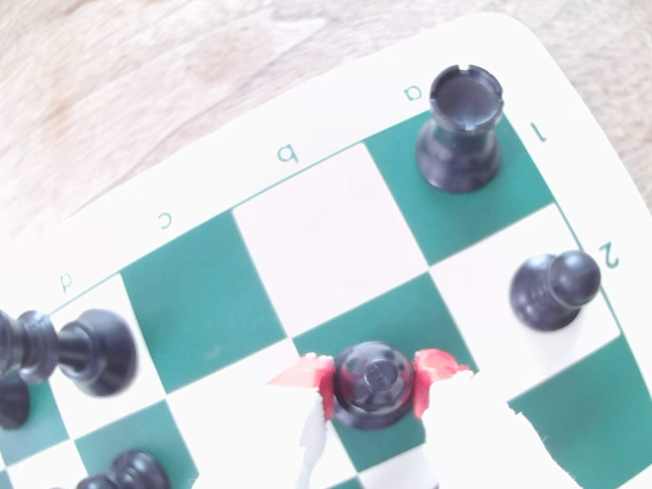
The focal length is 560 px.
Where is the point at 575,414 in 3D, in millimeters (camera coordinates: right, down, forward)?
(60, 42, 119)

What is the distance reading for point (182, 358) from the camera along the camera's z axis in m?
0.139

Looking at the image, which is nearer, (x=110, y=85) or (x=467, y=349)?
(x=467, y=349)

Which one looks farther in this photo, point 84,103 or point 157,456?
point 84,103

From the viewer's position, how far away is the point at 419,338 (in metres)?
0.130

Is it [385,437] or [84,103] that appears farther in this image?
[84,103]

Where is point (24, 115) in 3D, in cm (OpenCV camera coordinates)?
(-11.2, -4.8, 16.9)

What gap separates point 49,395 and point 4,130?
0.100 metres

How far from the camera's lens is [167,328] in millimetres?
142

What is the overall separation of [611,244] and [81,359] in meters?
0.137

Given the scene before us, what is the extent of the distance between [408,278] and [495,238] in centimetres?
2.4

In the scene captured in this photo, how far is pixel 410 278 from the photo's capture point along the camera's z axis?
0.134 metres

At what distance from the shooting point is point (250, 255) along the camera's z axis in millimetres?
142

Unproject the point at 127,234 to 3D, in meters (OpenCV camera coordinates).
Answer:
(-0.057, -0.003, 0.150)

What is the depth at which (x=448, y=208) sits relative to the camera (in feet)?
0.446

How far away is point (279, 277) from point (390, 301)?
0.092 feet

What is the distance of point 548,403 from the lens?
121mm

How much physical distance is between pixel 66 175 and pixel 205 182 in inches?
2.04

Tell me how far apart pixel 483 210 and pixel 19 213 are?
145 mm

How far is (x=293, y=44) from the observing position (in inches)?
6.07

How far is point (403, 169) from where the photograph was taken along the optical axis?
0.140 m
